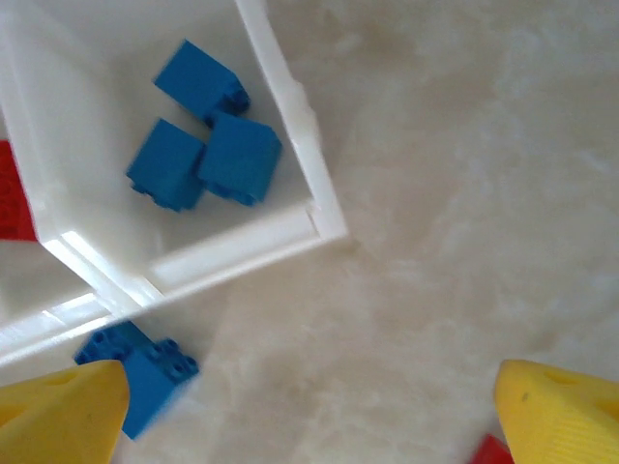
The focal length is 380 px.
> Pushing it away from the image centre, which direction does the white plastic three-bin tray @ (80, 101) go: left or right?
left
> Which way should the gripper drift, left or right, to bump into the blue lego @ (205, 87)?
left
> Measuring the gap starting at the gripper and ending at the blue lego @ (205, 87), which direction would the ruler point, from the camera's view, right or left?
left
